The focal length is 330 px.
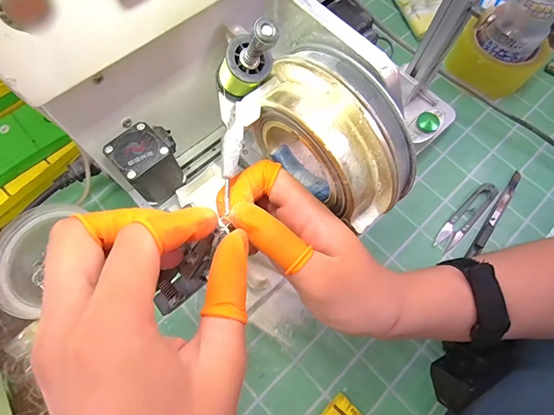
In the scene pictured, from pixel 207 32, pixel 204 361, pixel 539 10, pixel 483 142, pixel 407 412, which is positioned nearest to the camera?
pixel 204 361

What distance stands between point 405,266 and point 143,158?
27.4 cm

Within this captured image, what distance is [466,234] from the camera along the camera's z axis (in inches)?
14.06

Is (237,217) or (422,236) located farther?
(422,236)

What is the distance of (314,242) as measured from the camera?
0.195 metres

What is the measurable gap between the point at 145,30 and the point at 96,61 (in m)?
0.033

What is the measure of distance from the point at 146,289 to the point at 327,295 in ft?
0.313

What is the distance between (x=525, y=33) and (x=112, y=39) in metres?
0.407

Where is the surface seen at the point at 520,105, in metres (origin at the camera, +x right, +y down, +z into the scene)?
(0.315, -0.133, 0.421)

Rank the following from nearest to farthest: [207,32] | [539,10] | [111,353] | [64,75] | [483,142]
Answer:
[111,353] → [64,75] → [207,32] → [539,10] → [483,142]

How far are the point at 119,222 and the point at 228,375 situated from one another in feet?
0.287

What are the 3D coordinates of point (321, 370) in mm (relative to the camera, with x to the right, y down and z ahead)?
(42, 153, 305)

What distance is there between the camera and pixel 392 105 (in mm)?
169

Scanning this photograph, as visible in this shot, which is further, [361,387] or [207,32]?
[361,387]

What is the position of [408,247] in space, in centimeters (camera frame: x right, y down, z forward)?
(14.2, 4.3, 35.1)

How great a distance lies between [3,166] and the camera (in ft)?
1.052

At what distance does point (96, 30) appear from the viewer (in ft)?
0.546

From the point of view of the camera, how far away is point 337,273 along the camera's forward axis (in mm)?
182

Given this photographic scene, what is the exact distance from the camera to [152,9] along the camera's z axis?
179 mm

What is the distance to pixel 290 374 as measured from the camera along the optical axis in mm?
302

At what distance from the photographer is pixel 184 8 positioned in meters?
0.192

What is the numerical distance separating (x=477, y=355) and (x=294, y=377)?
153 millimetres

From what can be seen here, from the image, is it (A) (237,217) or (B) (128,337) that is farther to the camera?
(A) (237,217)
